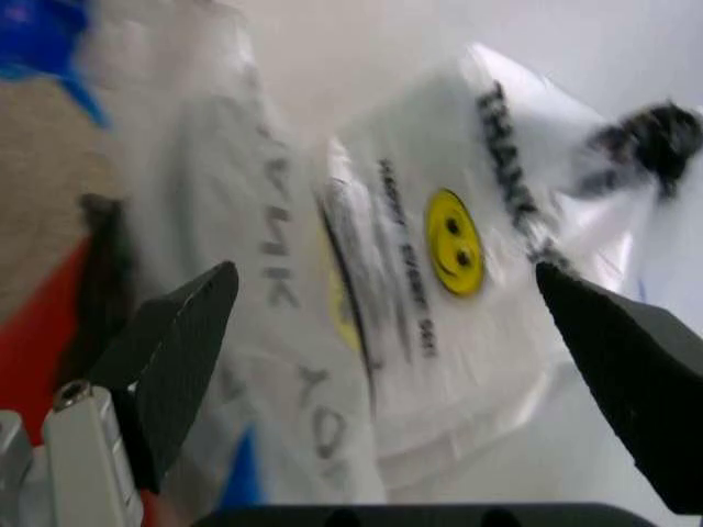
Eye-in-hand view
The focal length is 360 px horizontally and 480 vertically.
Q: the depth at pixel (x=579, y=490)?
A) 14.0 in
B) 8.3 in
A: A
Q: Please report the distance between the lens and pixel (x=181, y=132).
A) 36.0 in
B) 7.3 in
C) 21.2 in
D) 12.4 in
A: B
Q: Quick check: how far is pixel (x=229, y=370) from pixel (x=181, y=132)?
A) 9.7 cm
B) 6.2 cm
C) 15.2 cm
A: A
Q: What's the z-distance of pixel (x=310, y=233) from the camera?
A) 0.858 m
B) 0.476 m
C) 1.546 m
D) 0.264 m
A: D
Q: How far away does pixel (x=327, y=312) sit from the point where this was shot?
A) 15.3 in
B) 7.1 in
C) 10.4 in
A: C
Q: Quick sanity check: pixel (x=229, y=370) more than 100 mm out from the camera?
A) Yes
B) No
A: A
